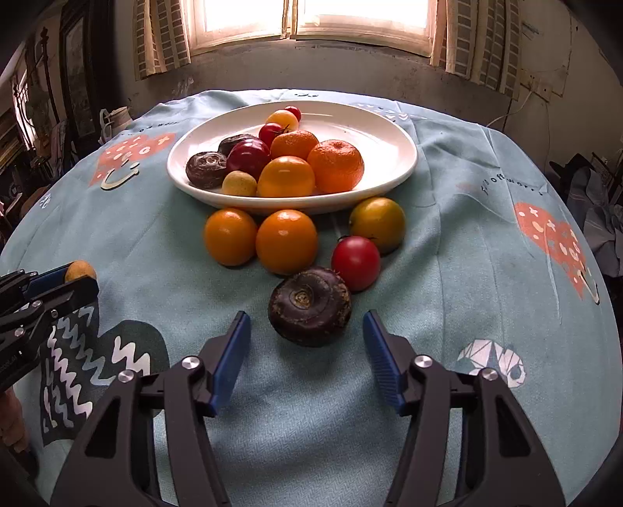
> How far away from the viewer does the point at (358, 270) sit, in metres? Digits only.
0.130
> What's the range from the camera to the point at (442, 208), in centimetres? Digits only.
16.7
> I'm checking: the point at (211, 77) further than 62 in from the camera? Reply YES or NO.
NO
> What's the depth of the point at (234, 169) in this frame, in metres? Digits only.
0.185
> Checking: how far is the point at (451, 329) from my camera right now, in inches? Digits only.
4.6
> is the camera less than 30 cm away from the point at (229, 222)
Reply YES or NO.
YES
